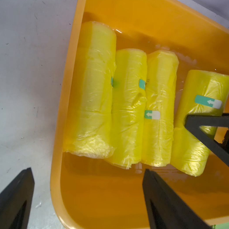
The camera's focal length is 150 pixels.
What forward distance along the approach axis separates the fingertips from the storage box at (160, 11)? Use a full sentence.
The along-axis distance from the fingertips to the storage box at (160, 11) works out to 6.3 inches.
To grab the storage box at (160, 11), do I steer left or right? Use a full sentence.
To bring the tool in line with the storage box at (160, 11), nudge it right.
